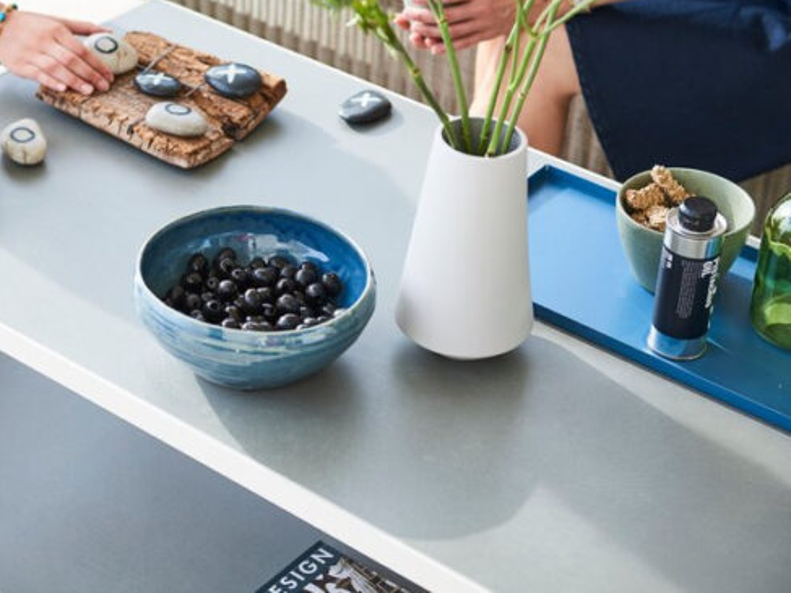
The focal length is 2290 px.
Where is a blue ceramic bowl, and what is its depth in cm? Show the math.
Pixel: (252, 345)
Edges: (135, 285), (374, 306)
Size in the image = √((374 - 135)² + (306 - 285)²) = 240 px
Physical size ≈ 21.2 cm
Distance = focal length · physical size / size in the image = 2290 · 21.2 / 240 = 202.3 cm
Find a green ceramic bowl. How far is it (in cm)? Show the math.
Pixel: (652, 239)
Edges: (622, 242), (751, 199)
Size in the image = √((751 - 622)² + (242 - 199)²) = 136 px
Physical size ≈ 13.0 cm
Distance = focal length · physical size / size in the image = 2290 · 13.0 / 136 = 218.9 cm
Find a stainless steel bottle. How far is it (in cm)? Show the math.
Pixel: (687, 280)
Edges: (674, 359), (700, 197)
Size in the image = √((700 - 674)² + (359 - 197)²) = 164 px
Physical size ≈ 14.8 cm
Distance = focal length · physical size / size in the image = 2290 · 14.8 / 164 = 206.7 cm
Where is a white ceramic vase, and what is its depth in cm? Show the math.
Pixel: (468, 254)
Edges: (460, 358), (479, 121)
Size in the image = √((479 - 460)² + (358 - 121)²) = 238 px
Physical size ≈ 21.2 cm
Distance = focal length · physical size / size in the image = 2290 · 21.2 / 238 = 204.0 cm
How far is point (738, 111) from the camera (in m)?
2.69
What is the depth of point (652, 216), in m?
2.19
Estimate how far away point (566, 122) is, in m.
2.87
